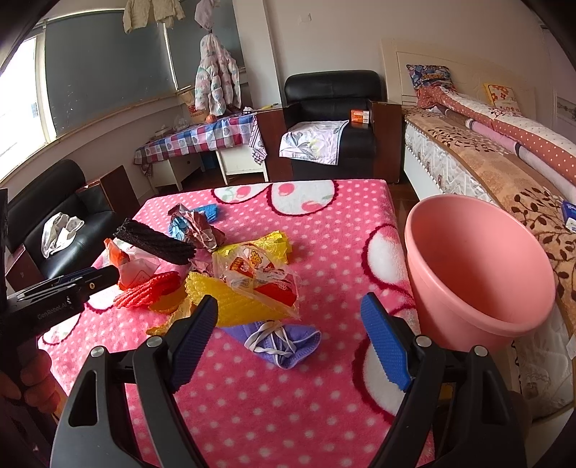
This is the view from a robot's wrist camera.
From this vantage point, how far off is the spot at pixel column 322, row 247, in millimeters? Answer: Depth: 268 millimeters.
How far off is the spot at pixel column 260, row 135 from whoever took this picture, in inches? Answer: 53.6 inches from the camera.
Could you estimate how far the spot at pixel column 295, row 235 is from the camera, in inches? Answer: The spot at pixel column 295, row 235 sits about 11.6 inches away.
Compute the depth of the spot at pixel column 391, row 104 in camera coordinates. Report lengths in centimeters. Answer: About 102.2 centimeters from the camera.
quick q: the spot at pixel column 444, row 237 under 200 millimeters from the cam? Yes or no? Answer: no
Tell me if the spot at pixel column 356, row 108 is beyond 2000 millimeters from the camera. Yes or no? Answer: no
